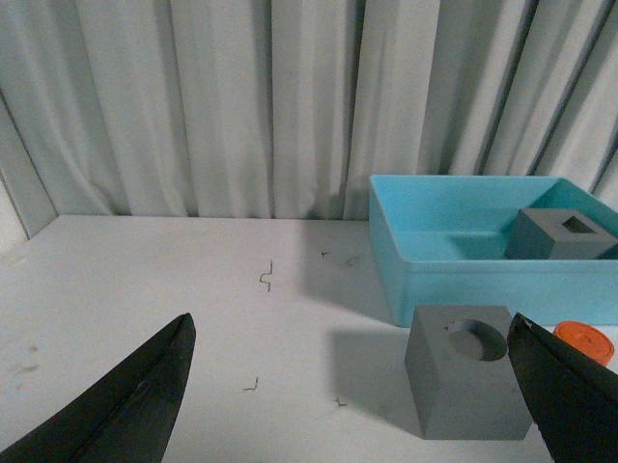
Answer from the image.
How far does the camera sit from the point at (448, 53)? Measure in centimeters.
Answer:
Around 54.1 cm.
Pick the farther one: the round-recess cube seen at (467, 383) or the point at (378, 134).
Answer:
The point at (378, 134).
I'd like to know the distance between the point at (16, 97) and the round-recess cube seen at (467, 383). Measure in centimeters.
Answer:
Around 67.7 cm.
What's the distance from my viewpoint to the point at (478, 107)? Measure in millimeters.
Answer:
Around 569 mm.
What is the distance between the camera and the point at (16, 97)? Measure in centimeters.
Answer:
Around 55.0 cm.
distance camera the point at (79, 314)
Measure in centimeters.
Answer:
Around 47.3 cm.
